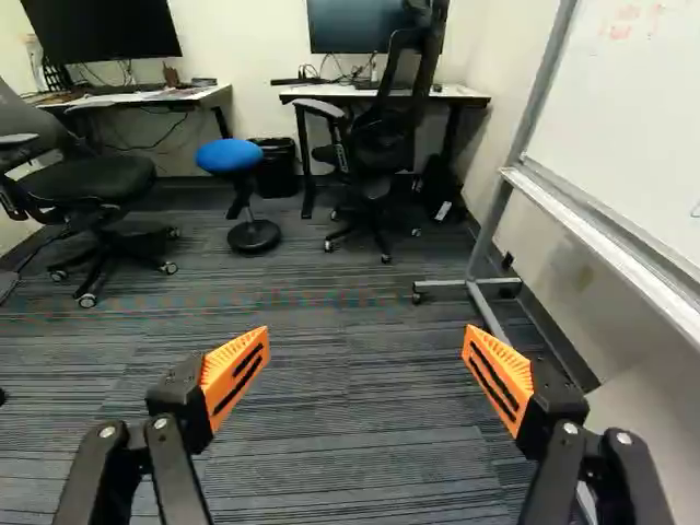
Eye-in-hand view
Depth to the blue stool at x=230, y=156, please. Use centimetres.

It's 122.8 cm away.

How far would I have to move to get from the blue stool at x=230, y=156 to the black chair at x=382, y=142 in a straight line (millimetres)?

They're about 725 mm apart.

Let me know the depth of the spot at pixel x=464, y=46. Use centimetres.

Somewhere near 178.5 cm.

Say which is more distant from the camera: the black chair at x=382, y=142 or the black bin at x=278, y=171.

That would be the black bin.

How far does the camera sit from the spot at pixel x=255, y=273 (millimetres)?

Roughly 1469 mm.

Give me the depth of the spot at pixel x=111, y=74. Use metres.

1.729 m from the camera.

